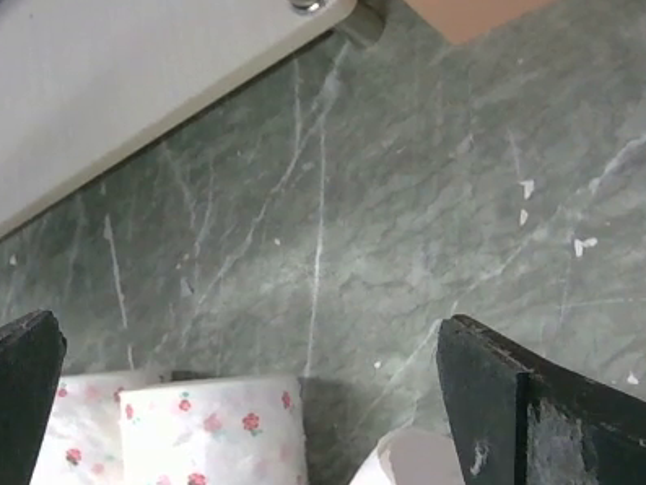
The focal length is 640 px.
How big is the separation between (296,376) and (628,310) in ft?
0.642

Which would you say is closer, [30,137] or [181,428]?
[181,428]

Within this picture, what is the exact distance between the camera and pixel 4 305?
0.602 metres

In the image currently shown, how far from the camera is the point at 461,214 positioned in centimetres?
36.6

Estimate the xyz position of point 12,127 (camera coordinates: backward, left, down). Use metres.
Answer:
(-0.510, 0.257, -0.095)

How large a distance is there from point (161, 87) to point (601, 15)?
262mm

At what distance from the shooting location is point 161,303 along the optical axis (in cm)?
48.4

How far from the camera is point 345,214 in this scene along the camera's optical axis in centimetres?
40.6

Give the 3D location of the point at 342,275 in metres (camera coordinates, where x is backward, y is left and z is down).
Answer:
(-0.402, -0.011, 0.021)

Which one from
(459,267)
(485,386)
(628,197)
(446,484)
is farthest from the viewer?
(459,267)

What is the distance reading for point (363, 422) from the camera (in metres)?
0.383

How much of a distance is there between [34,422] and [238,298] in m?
0.319

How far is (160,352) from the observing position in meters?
0.480

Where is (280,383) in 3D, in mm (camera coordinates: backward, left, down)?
(-355, 24, 78)

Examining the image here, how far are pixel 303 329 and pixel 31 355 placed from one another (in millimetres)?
295

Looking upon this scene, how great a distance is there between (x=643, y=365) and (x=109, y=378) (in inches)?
11.82

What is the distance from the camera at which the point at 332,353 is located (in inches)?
15.72

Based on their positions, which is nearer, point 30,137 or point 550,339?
point 550,339

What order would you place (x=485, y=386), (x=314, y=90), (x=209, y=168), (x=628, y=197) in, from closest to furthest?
(x=485, y=386) < (x=628, y=197) < (x=314, y=90) < (x=209, y=168)

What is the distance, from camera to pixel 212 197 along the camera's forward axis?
46.8 cm

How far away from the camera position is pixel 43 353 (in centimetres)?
13.1

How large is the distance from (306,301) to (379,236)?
0.065 meters
